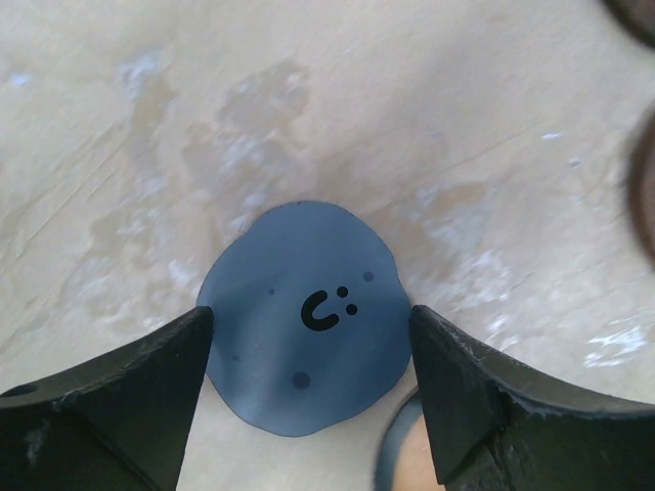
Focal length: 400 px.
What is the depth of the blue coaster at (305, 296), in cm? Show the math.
Real size: about 8.2 cm
Opposite edges: (260, 217), (342, 419)
Size in the image = sqrt((342 - 260)^2 + (419 - 217)^2) = 218 px
Distance = focal length * real size / size in the image = 400 * 8.2 / 218 = 15.0 cm
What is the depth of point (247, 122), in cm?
15.2
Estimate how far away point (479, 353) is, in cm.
9.7
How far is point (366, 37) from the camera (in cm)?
14.8
